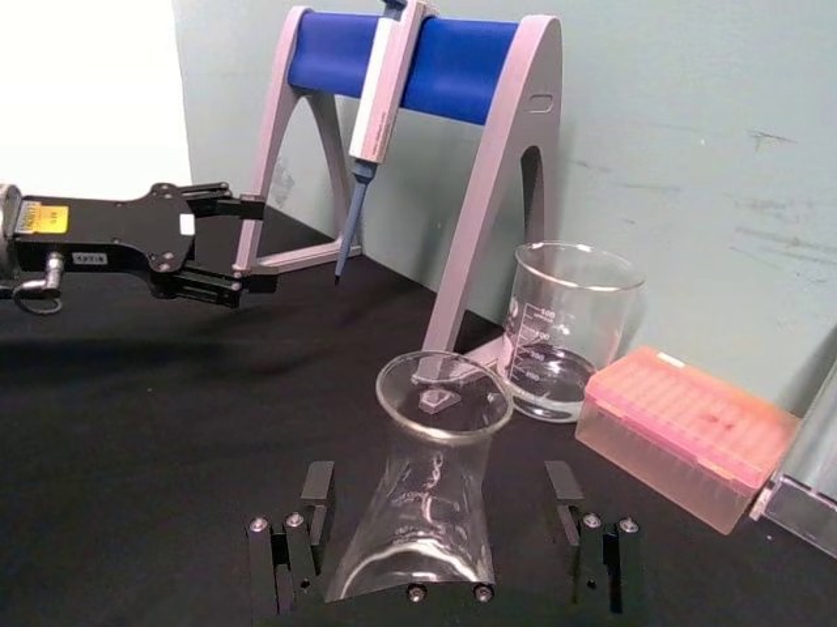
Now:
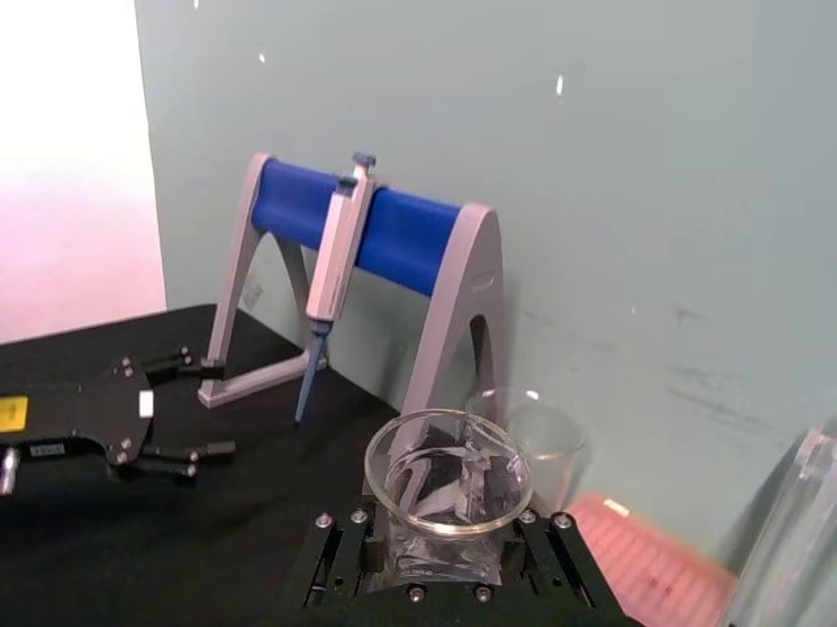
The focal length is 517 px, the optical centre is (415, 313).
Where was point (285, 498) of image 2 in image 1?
[325, 354]
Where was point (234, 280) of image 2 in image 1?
[269, 144]
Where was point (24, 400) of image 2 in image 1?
[64, 209]
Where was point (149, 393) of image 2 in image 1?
[190, 216]
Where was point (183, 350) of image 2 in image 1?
[222, 185]
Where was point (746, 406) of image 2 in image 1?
[827, 235]
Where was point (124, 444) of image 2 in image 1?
[167, 256]
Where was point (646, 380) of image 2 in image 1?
[712, 221]
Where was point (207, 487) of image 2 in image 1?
[245, 343]
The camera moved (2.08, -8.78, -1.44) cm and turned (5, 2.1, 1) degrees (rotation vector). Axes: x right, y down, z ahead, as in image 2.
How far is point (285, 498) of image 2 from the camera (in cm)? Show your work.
Same point in image 1: (325, 354)
Lens distortion: small
Without the rotation = (325, 354) rotated by (-5, -2.1, -1) degrees = (305, 402)
Parallax in y = 402 - 498 = -96 px
Pixels from centre = 402 - 313 = 89 px
Depth = (focal length × move down - pixels from centre × move ahead) / parallax = (517 × (-8.78) - 89 × (-1.44)) / (-96) = (-4539.26 - (-128.16)) / (-96) = -4411.1 / (-96) = 45.9 cm
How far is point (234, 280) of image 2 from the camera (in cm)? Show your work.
Same point in image 1: (269, 144)
Lens distortion: small
Without the rotation = (269, 144) rotated by (-5, -2.1, -1) degrees = (250, 194)
Parallax in y = 194 - 280 = -86 px
Pixels from centre = 194 - 313 = -119 px
Depth = (focal length × move down - pixels from centre × move ahead) / parallax = (517 × (-8.78) - (-119) × (-1.44)) / (-86) = (-4539.26 - 171.36) / (-86) = -4710.62 / (-86) = 54.8 cm
